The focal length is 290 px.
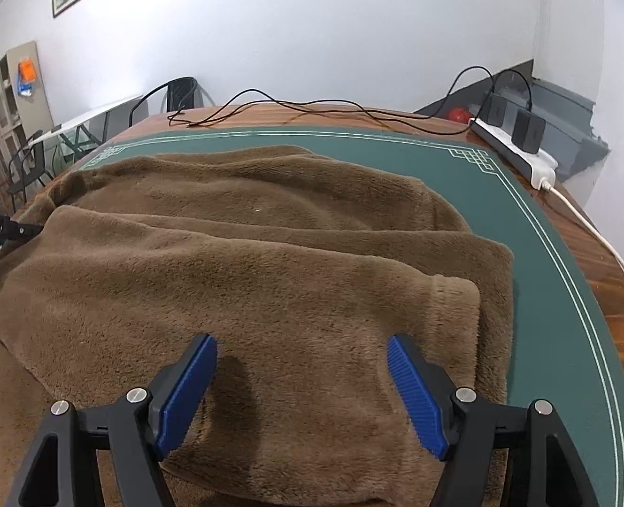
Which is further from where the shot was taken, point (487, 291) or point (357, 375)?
point (487, 291)

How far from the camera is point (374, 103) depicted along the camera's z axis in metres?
1.724

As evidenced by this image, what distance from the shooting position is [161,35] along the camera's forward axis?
1471 mm

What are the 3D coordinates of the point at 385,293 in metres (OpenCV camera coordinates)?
(0.035, 0.019, 0.133)

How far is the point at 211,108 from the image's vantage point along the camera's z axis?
63.2 centimetres

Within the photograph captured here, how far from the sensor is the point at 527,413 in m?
0.058

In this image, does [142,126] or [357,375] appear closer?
[357,375]

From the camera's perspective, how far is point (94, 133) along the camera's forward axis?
5.599 ft

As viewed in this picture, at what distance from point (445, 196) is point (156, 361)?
0.301m

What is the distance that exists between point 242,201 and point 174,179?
0.100m

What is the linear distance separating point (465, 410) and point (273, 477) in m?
0.072

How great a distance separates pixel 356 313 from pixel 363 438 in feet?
0.187

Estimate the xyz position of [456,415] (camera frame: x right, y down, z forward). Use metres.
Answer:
(0.041, 0.045, 0.065)

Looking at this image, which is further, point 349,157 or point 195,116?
point 195,116

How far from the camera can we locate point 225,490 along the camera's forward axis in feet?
0.262

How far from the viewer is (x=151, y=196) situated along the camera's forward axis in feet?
0.857

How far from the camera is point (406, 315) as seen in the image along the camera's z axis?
127mm

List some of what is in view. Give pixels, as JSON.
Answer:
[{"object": "green mat", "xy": [555, 305]}]
